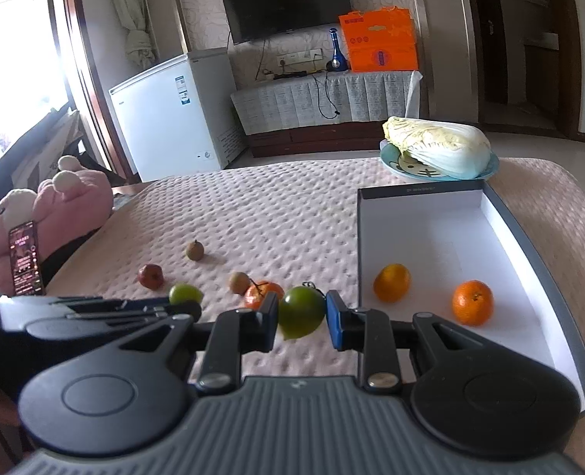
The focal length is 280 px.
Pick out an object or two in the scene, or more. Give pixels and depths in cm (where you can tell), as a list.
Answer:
- blue plate (412, 168)
- larger dark green fruit (301, 316): 13.0 cm
- phone (25, 257)
- grey box (543, 268): 17.9 cm
- pink plush toy (60, 211): 43.6 cm
- white freezer (172, 117): 171.6 cm

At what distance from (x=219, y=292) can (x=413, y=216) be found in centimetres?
25.3

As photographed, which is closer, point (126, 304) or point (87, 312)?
point (87, 312)

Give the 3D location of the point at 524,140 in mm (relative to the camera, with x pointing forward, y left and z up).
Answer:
(1594, -1809, 743)

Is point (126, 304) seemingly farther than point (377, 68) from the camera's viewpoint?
No

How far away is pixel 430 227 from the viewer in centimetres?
31.9

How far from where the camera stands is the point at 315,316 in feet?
0.430

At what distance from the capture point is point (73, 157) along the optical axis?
1.862ft

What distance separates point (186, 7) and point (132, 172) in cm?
152.1

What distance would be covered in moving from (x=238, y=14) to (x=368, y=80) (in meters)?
1.155

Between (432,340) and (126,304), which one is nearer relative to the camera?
(432,340)

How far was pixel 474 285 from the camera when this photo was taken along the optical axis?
20.1 cm

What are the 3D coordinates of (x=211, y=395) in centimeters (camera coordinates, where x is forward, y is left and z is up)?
(5.4, 1.8, -3.5)

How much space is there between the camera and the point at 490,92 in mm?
2290

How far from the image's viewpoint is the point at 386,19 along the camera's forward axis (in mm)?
1158

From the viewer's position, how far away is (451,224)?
31.3 cm

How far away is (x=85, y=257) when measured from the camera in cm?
44.9

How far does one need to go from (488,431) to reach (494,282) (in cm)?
25.7
